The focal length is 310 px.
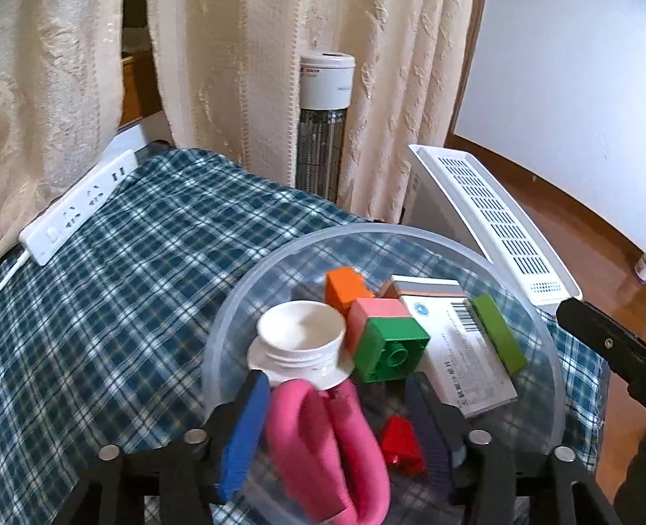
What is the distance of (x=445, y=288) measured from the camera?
207 mm

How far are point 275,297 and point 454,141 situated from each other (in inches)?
96.61

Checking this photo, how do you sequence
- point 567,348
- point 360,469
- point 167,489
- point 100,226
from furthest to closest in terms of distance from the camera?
point 100,226
point 567,348
point 360,469
point 167,489

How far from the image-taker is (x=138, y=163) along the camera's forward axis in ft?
1.233

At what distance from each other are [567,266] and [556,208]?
726 mm

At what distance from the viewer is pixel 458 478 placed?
5.9 centimetres

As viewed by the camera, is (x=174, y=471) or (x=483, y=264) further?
(x=483, y=264)

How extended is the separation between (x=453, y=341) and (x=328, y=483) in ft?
0.368

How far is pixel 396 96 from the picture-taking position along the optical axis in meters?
0.887

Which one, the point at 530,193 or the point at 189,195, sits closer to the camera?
the point at 189,195

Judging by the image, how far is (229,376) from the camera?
154 mm

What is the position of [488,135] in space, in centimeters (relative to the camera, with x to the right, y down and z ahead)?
(123.8, -100.6, 196.0)

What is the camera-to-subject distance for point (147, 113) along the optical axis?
0.397 m

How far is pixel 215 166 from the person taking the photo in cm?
36.7

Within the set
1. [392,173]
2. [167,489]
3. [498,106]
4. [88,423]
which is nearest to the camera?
[167,489]

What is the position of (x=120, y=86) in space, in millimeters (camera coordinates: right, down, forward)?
(-236, -214, 257)

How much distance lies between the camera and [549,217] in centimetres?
175.2

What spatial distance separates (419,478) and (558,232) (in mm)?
2189

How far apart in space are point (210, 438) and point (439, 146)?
139.0 cm

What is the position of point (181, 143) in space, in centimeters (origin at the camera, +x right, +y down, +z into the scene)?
(-22.8, -19.7, 43.3)

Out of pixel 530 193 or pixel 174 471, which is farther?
pixel 530 193

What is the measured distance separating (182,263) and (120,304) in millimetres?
66

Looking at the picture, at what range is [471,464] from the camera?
0.205ft
